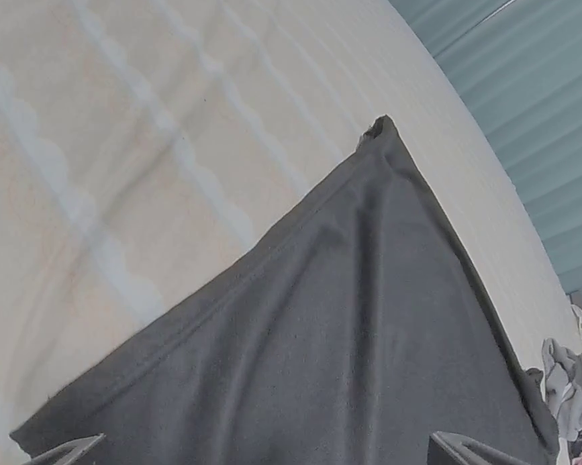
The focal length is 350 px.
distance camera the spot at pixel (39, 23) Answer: Looks like 16.5 cm.
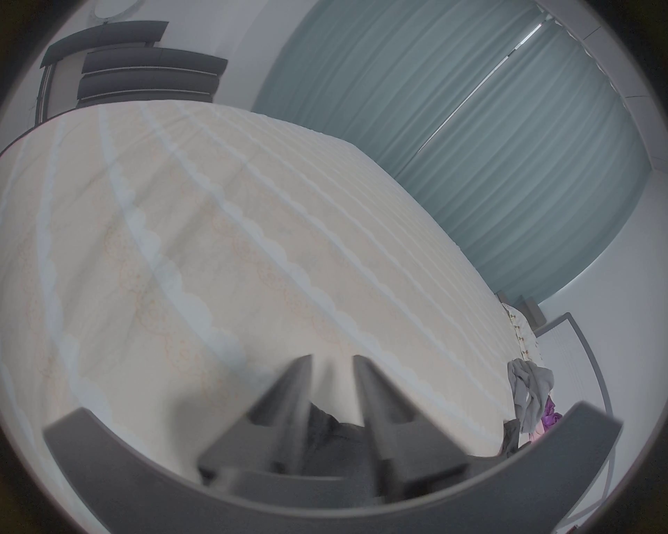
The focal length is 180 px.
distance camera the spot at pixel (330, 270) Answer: Looks like 17.3 cm.
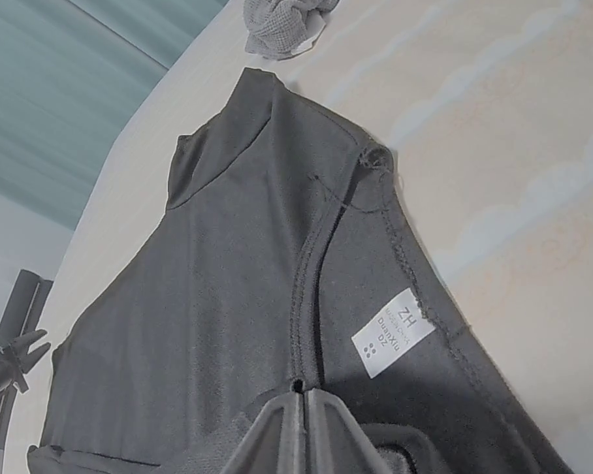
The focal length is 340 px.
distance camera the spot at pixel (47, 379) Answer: Looks like 51.3 cm.
